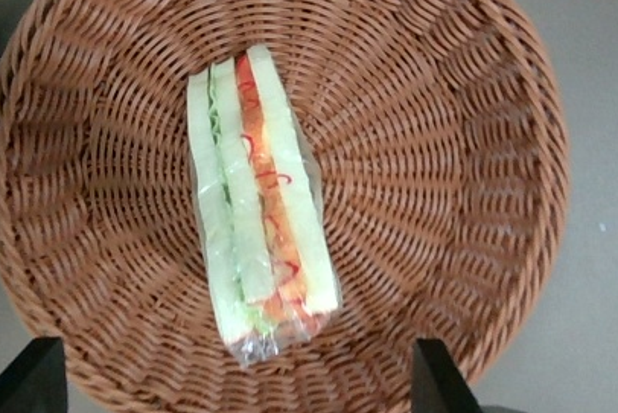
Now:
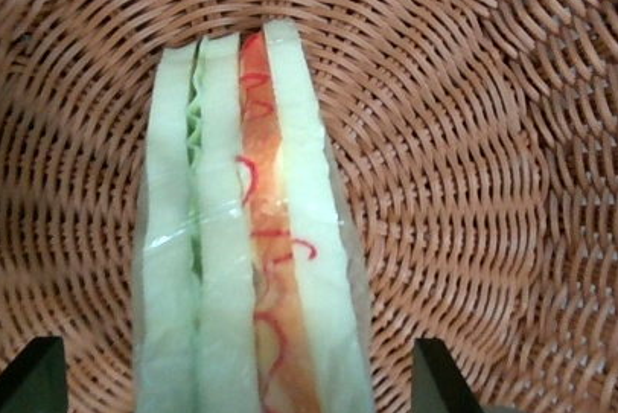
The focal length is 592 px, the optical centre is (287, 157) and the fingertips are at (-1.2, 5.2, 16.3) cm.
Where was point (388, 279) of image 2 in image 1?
[360, 197]
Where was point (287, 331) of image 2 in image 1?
[278, 221]
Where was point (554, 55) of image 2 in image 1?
[444, 31]
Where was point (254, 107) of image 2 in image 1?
[248, 103]
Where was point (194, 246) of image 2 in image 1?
[224, 188]
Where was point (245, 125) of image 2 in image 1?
[244, 115]
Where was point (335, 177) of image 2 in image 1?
[300, 137]
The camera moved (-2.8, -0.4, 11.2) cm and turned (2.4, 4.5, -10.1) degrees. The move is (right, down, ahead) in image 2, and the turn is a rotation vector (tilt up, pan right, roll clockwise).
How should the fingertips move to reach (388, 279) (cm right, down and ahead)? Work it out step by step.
Match in image 1: (360, 197)
Lens distortion: small
Without the rotation = (360, 197) rotated by (-2.4, -4.5, 10.1) degrees = (303, 230)
Parallax in x = 303 - 388 = -85 px
Pixels from centre = 303 - 287 = 16 px
Depth = (focal length * move right - pixels from centre * move ahead) / parallax = (592 * (-2.8) - 16 * 11.2) / (-85) = (-1657.6 - 179.2) / (-85) = -1836.8 / (-85) = 21.6 cm
Right of the camera = (x - centre x) * depth / focal length = (388 - 287) * 21.6 / 592 = 3.7 cm
Down from the camera = (y - centre y) * depth / focal length = (279 - 157) * 21.6 / 592 = 4.5 cm
Offset = (right, down, depth) - fingertips = (3.7, 4.5, 21.6) - (-1.2, 5.2, 16.3) = (4.9, -0.7, 5.3) cm
Between the fingers? no
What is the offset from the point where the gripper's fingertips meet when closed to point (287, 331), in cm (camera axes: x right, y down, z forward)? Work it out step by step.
Match in image 1: (278, 221)
Lens distortion: small
Without the rotation = (278, 221) rotated by (-2.4, -4.5, 10.1) degrees = (218, 240)
Parallax in y = 240 - 331 = -91 px
Pixels from centre = 240 - 157 = 83 px
Depth = (focal length * move down - pixels from centre * move ahead) / parallax = (592 * (-0.4) - 83 * 11.2) / (-91) = (-236.8 - 929.6) / (-91) = -1166.4 / (-91) = 12.8 cm
Right of the camera = (x - centre x) * depth / focal length = (287 - 287) * 12.8 / 592 = 0.0 cm
Down from the camera = (y - centre y) * depth / focal length = (331 - 157) * 12.8 / 592 = 3.8 cm
Offset = (right, down, depth) - fingertips = (0.0, 3.8, 12.8) - (-1.2, 5.2, 16.3) = (1.2, -1.4, -3.5) cm
Between the fingers? no
